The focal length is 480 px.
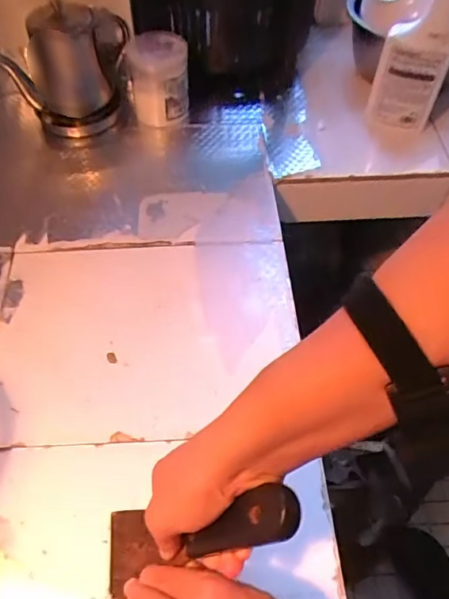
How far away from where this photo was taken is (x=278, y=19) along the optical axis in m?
0.849

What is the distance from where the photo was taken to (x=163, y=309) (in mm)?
536

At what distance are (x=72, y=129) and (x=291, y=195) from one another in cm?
32.8

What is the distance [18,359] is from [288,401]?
0.326 meters

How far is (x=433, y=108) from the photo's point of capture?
732mm

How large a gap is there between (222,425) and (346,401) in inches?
3.01

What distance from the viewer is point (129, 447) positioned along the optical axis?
1.419 ft

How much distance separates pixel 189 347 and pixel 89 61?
41.7cm

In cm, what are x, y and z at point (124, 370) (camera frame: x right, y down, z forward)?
(-10.3, 7.4, 48.0)

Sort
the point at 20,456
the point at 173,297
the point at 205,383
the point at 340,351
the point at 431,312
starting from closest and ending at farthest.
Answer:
the point at 431,312 < the point at 340,351 < the point at 20,456 < the point at 205,383 < the point at 173,297

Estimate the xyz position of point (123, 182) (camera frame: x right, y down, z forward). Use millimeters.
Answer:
(-135, -153, 648)

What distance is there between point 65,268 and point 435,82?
0.553m

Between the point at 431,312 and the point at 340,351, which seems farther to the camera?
the point at 340,351

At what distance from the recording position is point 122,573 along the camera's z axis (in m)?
0.359

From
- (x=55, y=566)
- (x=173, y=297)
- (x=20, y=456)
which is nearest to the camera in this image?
(x=55, y=566)

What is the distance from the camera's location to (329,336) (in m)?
0.278

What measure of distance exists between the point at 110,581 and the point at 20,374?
0.219m

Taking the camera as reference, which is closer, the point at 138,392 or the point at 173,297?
the point at 138,392

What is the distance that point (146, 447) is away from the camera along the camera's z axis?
0.433m

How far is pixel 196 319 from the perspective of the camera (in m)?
0.531

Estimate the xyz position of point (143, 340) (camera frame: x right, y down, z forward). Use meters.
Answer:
(-0.087, 0.045, 0.506)

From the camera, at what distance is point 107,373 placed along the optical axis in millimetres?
479

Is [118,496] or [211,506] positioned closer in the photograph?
[211,506]
